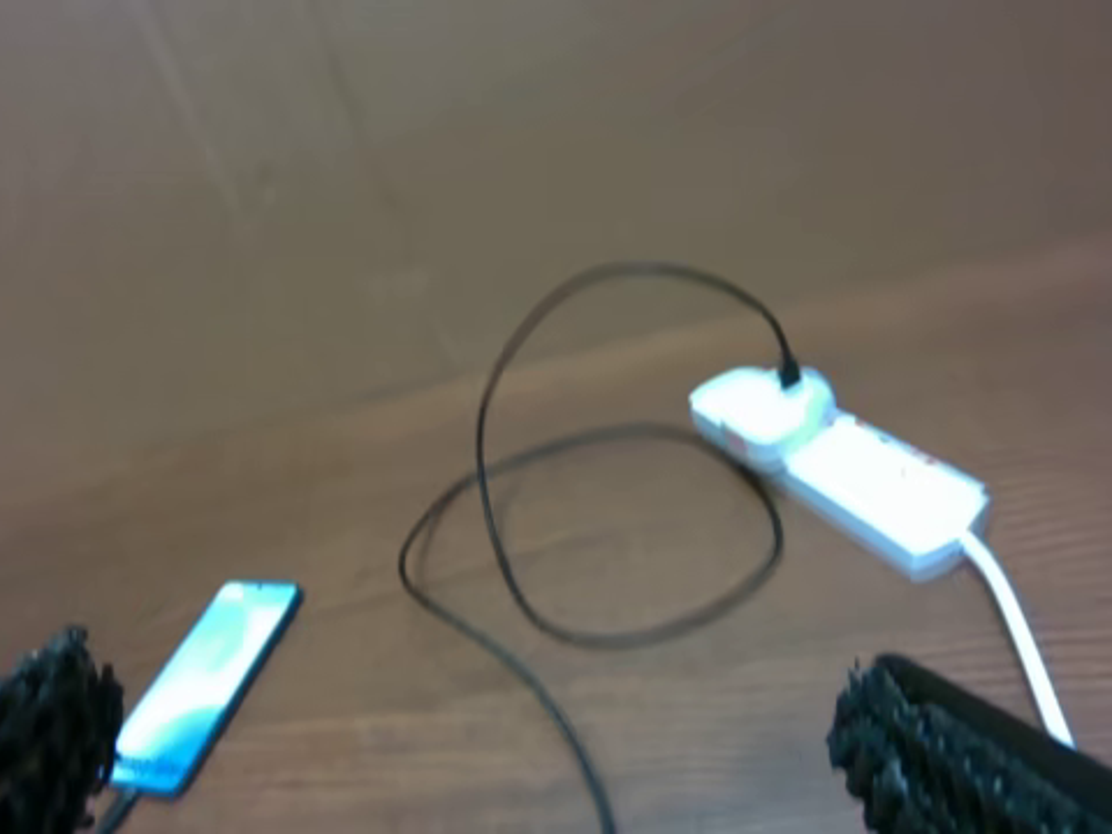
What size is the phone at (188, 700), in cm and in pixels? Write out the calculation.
True size ≈ 15.6 cm
Edges: (134, 789), (262, 582)
Size in the image = √((262 - 134)² + (789 - 582)²) = 243 px
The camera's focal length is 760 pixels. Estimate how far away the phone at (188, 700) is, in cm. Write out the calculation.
Distance = focal length · true size / size in the image = 760 · 15.6 / 243 = 48.8 cm
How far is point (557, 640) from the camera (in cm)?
44.9
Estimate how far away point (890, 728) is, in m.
0.088
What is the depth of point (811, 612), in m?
0.413
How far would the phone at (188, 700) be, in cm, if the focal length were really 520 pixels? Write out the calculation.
Distance = focal length · true size / size in the image = 520 · 15.6 / 243 = 33.4 cm
